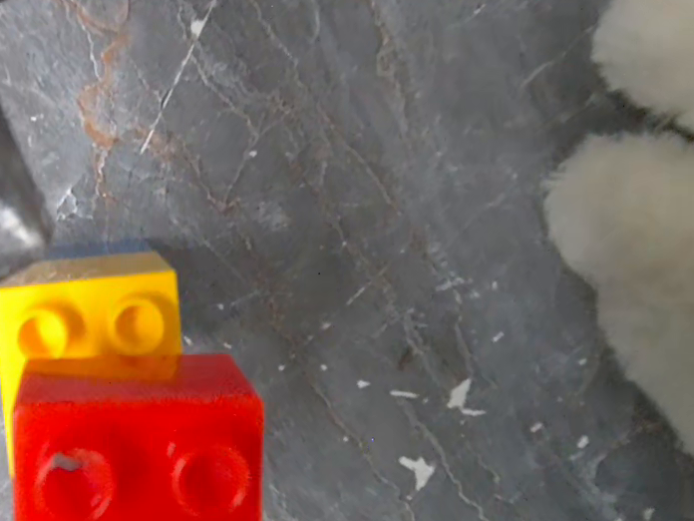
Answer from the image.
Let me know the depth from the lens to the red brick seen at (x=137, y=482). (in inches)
3.0 in
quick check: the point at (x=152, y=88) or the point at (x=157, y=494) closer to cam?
the point at (x=157, y=494)
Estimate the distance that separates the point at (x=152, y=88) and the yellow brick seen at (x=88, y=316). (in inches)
3.8 in
